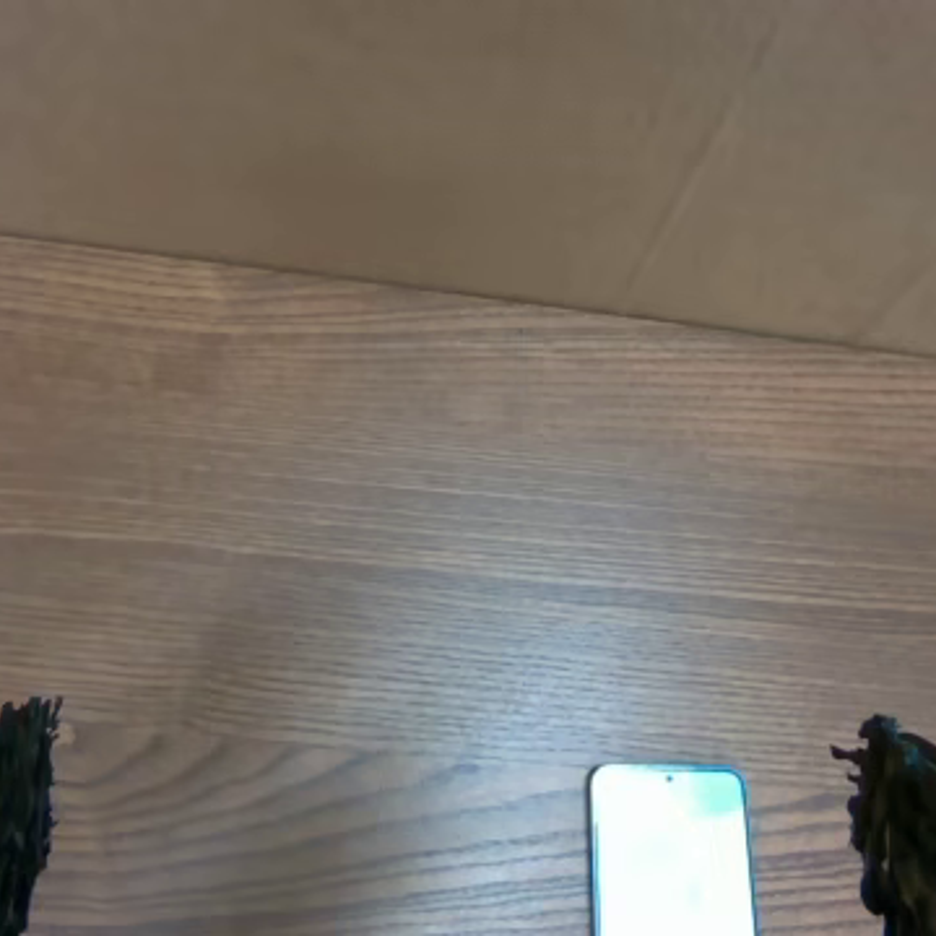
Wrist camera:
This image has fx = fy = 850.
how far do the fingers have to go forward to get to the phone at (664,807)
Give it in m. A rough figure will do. Around 0.22m
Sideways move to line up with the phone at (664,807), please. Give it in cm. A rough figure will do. 9cm right
